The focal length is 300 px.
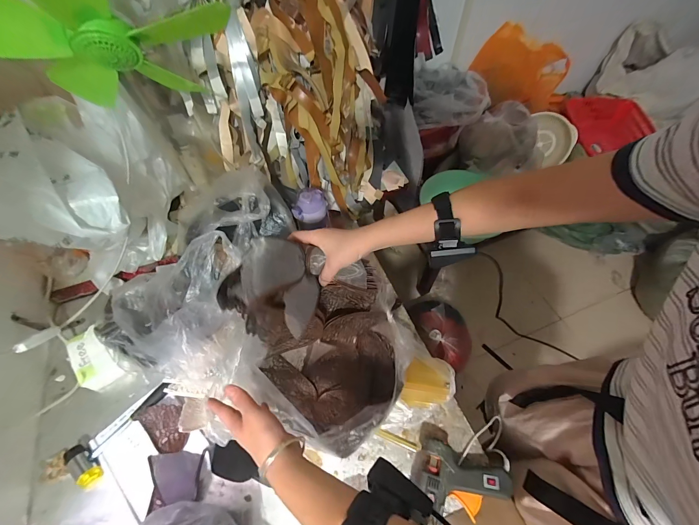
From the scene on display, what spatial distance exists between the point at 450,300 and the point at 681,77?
1.376 m

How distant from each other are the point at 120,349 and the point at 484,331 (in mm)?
1391

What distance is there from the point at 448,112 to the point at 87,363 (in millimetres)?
1258

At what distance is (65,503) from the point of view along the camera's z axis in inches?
21.24

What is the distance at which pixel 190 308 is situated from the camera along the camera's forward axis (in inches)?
21.67

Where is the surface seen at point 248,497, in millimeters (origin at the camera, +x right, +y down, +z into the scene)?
(-183, 425, 545)

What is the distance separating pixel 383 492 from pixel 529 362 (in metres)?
1.315

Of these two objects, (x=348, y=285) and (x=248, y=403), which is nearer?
(x=248, y=403)

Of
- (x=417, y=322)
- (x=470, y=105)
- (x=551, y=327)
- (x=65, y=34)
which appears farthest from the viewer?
(x=551, y=327)

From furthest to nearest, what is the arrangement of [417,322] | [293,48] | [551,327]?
[551,327] > [417,322] > [293,48]

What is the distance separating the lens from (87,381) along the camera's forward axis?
2.003ft

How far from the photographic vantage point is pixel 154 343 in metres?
0.573

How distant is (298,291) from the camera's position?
0.469 meters

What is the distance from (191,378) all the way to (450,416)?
50.7cm

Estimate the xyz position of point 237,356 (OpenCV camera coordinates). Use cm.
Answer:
(-17.9, 15.0, 48.0)

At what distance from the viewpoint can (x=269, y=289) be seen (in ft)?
1.265

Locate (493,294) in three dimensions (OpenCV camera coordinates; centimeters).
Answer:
(69.8, 15.4, 146.1)

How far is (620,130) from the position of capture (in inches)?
51.69

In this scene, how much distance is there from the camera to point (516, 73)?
1.365 m

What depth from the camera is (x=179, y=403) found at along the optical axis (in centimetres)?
61.1

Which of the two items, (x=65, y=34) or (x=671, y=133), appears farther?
(x=65, y=34)

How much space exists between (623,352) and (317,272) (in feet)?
5.548

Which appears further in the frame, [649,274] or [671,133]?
[649,274]
